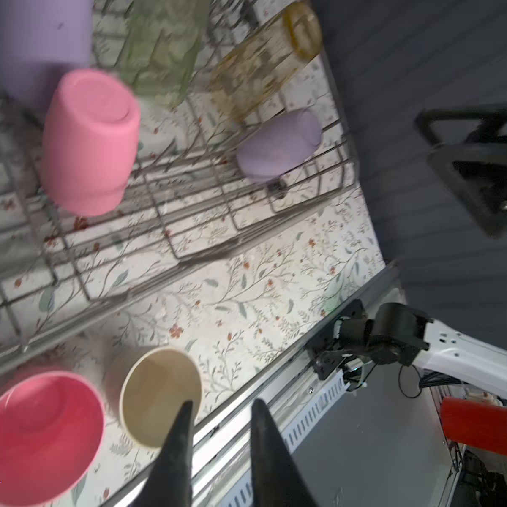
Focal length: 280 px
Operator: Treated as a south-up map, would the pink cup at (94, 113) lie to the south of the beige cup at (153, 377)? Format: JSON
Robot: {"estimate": "yes"}
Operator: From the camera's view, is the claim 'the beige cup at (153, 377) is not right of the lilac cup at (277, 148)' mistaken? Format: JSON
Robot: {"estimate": "no"}
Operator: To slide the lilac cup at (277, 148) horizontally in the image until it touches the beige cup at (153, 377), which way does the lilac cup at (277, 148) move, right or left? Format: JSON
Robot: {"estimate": "left"}
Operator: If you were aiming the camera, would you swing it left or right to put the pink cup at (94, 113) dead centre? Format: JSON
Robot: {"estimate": "left"}
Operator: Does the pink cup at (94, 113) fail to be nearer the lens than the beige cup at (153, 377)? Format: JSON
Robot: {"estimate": "no"}
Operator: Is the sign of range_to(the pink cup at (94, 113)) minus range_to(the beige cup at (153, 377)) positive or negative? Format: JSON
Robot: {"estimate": "negative"}
